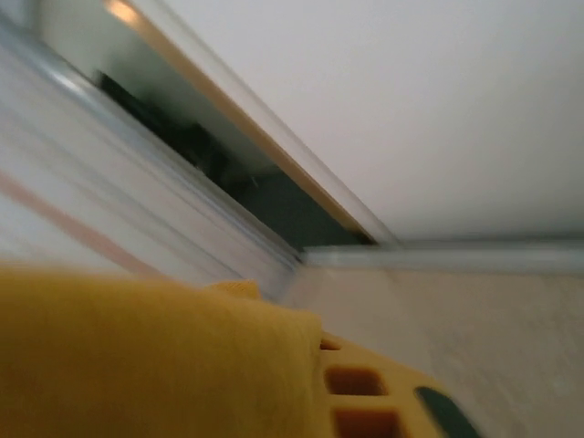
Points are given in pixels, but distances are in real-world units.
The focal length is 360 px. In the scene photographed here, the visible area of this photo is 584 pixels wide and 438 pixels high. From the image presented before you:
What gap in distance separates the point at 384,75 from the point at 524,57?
16.3cm

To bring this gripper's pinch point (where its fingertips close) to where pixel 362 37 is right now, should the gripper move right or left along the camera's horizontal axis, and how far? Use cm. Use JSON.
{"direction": "right", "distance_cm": 9.3}

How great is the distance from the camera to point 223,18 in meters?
0.540

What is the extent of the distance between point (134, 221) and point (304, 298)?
43.6 cm

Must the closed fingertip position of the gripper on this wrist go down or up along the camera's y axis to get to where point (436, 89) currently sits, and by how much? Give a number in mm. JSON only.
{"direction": "up", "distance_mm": 201}

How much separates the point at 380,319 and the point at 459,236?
0.235m

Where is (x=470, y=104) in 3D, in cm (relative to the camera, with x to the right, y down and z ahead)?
(23.6, -14.7, 46.7)

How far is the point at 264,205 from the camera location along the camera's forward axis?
346.7 cm

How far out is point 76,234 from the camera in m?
0.744

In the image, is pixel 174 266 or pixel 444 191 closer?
pixel 444 191

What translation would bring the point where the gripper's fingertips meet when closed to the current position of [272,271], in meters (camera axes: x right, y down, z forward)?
(-0.050, 0.119, 0.916)

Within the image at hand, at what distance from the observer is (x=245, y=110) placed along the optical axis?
0.691 metres

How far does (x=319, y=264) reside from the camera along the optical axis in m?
0.921

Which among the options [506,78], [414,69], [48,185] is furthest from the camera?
[48,185]

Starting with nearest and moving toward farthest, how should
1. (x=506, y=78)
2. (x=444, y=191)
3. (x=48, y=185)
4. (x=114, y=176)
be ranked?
(x=506, y=78) < (x=444, y=191) < (x=48, y=185) < (x=114, y=176)

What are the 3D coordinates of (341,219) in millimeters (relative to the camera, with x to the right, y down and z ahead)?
(128, 7, 888)

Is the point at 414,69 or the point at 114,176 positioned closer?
the point at 414,69

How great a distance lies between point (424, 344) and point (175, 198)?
2.054ft

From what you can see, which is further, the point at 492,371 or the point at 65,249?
the point at 65,249

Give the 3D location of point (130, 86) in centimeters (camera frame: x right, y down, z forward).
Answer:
(-161.2, -131.6, 360.1)

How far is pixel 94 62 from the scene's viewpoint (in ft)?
11.292

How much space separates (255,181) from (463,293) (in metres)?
3.595

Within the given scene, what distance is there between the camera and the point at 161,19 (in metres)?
0.593

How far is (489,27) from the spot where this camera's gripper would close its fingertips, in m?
0.427

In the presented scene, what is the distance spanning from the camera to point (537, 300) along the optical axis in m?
0.500

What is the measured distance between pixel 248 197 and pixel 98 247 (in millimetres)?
3161

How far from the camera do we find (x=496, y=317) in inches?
20.65
